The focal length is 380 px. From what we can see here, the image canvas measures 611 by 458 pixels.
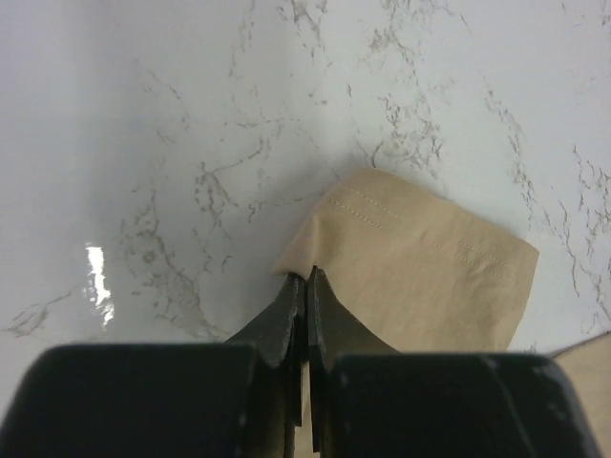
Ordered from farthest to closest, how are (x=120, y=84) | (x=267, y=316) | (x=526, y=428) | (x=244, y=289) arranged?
(x=244, y=289), (x=120, y=84), (x=267, y=316), (x=526, y=428)

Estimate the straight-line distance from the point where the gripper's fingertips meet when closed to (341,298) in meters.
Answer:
0.03

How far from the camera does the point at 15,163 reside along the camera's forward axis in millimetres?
116

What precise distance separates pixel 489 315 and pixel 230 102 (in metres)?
0.18

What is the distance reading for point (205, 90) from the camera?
0.442 ft

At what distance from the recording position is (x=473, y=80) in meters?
0.18

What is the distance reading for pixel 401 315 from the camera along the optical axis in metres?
0.19

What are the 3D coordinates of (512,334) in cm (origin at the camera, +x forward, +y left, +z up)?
(22.0, -11.9, -6.2)

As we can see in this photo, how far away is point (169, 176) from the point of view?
134mm

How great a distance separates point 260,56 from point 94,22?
55 mm

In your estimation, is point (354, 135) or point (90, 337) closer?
point (90, 337)

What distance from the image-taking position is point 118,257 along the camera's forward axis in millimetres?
132

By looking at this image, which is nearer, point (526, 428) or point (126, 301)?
point (526, 428)

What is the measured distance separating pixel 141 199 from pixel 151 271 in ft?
0.09

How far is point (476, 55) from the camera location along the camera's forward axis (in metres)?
0.18

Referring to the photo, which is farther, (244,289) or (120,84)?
(244,289)

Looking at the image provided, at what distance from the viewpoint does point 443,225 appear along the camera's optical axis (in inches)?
7.40

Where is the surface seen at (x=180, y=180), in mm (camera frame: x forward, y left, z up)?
(136, 47, 18)

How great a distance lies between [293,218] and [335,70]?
6.4cm

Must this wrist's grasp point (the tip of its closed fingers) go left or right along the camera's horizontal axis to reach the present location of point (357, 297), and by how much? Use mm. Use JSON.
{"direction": "right", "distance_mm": 24}

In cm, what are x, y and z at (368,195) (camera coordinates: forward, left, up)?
(16.7, -2.5, 1.6)

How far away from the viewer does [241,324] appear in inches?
6.05

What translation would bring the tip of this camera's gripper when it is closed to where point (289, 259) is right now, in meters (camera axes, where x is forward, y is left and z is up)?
(0.002, 0.007, 0.007)

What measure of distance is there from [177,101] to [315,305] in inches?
3.41

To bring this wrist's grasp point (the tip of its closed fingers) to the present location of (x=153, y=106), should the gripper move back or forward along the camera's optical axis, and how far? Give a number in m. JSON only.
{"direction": "back", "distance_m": 0.021}

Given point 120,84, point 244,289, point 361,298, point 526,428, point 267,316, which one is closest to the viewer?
point 526,428

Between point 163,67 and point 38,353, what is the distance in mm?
107
